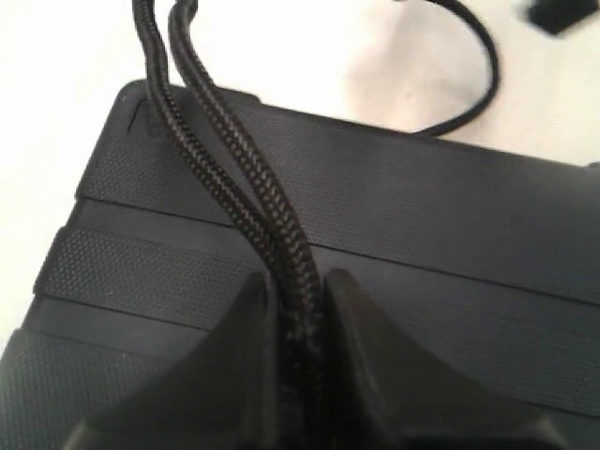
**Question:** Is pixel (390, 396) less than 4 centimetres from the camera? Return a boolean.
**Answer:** False

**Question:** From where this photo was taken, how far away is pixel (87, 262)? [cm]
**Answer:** Approx. 13.6 centimetres.

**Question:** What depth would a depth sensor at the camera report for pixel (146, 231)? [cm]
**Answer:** Approx. 14.0 centimetres.

